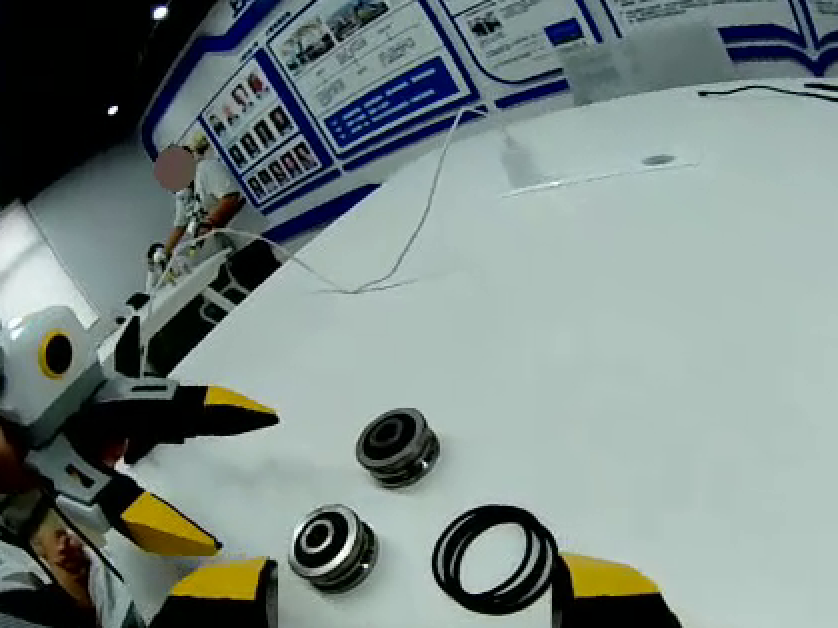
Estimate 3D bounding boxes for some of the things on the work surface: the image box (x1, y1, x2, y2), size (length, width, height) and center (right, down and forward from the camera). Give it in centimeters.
metal bearing: [290, 504, 378, 592]; [4.0, 3.6, 2.2]; [-3.9, 10.9, 17.2] cm

